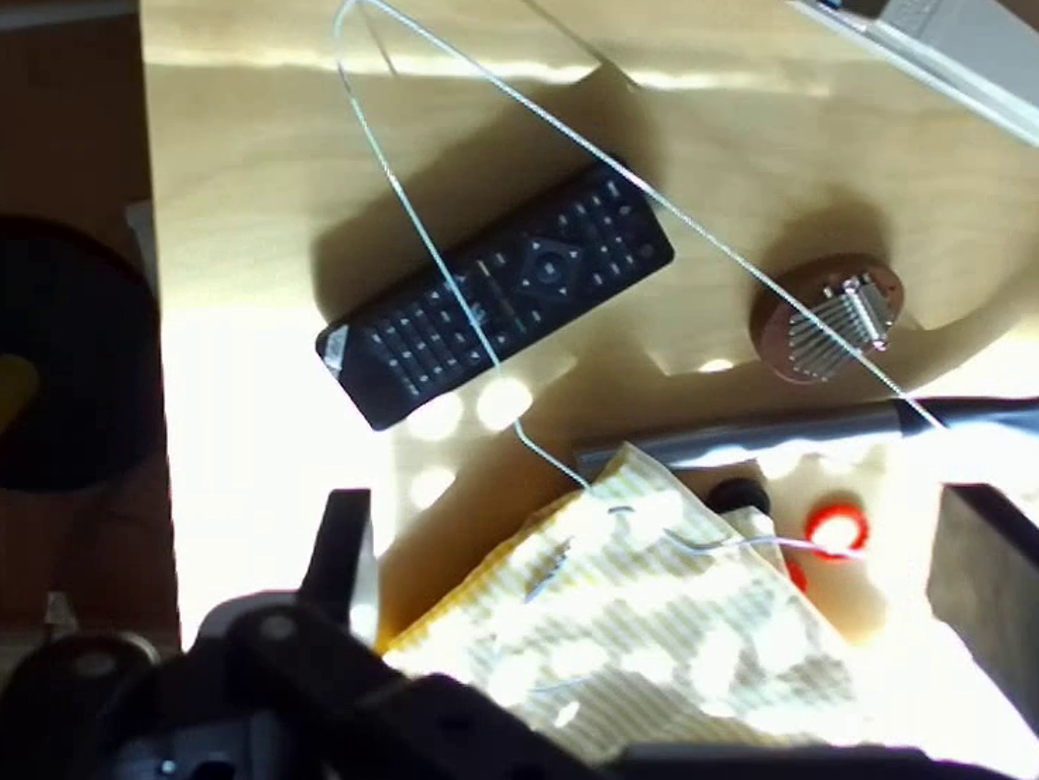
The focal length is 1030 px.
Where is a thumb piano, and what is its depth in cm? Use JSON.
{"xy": [804, 344], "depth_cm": 47.4}
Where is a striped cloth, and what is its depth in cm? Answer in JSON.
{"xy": [668, 626], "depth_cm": 52.0}
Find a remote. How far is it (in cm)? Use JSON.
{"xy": [529, 287], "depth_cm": 45.7}
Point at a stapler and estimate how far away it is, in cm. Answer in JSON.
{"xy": [964, 33], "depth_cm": 39.0}
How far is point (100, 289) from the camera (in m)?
1.264
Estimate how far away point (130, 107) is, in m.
1.208
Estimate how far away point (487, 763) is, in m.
0.086
